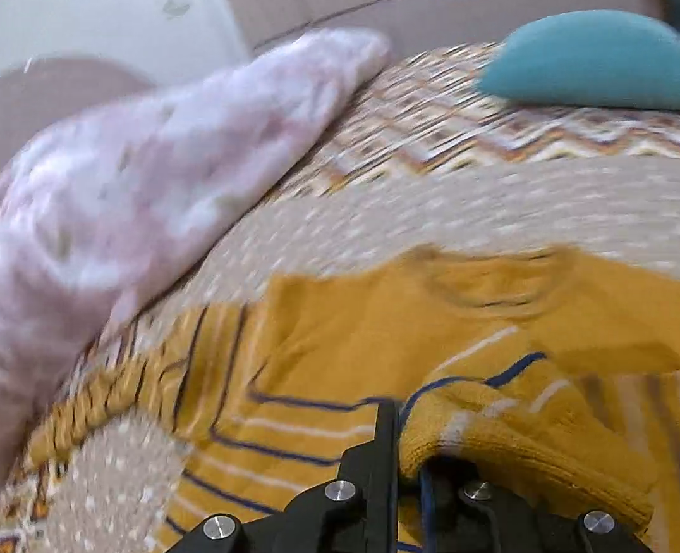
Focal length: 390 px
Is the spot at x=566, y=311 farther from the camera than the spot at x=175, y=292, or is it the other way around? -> the spot at x=175, y=292
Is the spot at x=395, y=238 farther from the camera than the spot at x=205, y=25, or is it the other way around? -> the spot at x=205, y=25
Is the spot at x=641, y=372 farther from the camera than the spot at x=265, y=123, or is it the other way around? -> the spot at x=265, y=123
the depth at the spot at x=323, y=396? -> approx. 26.4 centimetres
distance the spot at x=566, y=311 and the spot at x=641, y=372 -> approx. 7.3 centimetres
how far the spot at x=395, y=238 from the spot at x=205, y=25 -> approx. 202.4 centimetres
